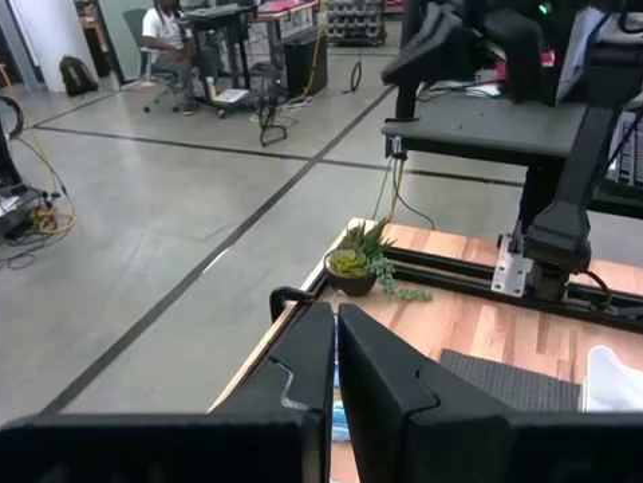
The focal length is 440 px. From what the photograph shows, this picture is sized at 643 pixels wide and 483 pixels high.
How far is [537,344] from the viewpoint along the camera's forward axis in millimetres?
683

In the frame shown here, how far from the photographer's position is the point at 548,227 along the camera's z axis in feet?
2.19

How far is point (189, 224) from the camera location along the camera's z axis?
269.6cm

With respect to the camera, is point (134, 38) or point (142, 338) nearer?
point (142, 338)

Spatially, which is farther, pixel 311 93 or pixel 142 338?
pixel 311 93

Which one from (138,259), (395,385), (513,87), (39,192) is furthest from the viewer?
(39,192)

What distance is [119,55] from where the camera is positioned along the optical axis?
5.04 metres

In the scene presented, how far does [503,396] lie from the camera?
60.9 cm

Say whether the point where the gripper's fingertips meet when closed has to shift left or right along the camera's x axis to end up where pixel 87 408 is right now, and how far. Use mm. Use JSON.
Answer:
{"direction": "left", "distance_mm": 914}

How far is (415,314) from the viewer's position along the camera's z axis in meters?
0.75

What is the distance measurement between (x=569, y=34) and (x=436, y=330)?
0.74 meters

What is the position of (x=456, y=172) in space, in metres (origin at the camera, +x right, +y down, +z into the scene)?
(0.911, -0.470, 3.023)

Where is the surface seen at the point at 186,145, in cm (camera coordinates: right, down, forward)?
(-120.6, -85.4, 380.4)

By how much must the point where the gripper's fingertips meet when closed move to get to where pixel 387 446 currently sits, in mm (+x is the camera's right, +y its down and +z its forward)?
(7, 10, -45)

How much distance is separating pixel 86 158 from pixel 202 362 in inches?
110.50

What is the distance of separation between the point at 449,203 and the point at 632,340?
209.1cm

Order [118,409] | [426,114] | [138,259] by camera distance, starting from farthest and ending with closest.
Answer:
1. [138,259]
2. [118,409]
3. [426,114]

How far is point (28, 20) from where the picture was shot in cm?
482.1

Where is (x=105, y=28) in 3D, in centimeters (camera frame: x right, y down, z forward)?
(-250.4, -245.5, 484.3)

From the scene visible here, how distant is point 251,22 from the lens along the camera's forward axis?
4313mm

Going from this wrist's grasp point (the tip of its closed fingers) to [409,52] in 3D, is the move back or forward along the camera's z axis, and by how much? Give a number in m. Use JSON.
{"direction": "forward", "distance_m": 0.289}

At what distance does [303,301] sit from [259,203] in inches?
84.05

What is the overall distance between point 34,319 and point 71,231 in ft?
2.73

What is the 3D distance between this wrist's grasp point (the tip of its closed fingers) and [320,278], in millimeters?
704

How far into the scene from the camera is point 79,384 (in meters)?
1.72

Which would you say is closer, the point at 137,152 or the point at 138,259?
the point at 138,259

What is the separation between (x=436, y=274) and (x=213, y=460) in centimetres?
81.1
